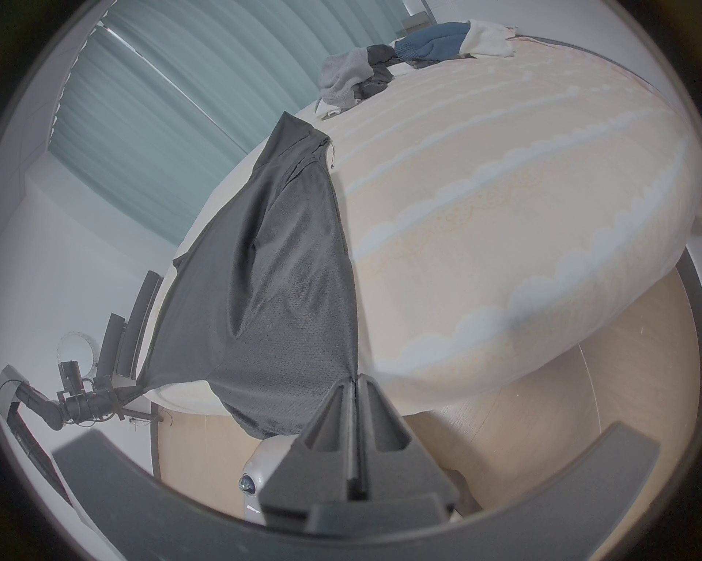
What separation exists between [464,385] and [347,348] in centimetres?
6.8

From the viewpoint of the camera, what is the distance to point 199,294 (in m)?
0.248

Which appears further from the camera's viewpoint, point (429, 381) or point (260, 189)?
point (260, 189)

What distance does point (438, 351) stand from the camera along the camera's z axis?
8.2 centimetres

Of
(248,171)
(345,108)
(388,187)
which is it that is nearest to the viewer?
(388,187)

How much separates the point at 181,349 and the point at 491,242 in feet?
1.203

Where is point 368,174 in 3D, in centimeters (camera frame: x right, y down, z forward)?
(1.8, -9.9, 16.3)

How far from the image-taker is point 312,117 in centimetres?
49.1

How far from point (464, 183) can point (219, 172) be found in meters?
2.043

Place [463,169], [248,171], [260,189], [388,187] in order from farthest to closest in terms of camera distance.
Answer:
[248,171] > [260,189] > [388,187] > [463,169]

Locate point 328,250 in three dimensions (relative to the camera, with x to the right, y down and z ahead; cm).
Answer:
(-1.5, -2.2, 13.3)

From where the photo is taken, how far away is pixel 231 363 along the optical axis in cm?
13.7

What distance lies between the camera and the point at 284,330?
12.2 centimetres

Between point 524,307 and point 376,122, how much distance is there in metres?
0.289

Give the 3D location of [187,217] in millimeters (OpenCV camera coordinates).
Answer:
(-1869, -726, 1689)

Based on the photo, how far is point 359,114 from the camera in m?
0.275

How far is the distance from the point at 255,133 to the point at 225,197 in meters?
1.121

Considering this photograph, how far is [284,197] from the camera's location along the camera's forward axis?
0.650ft

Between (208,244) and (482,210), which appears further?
(208,244)

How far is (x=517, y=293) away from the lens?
0.228ft

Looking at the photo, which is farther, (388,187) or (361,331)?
(388,187)

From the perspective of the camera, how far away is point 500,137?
3.97 inches

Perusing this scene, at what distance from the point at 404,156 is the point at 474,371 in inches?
6.79
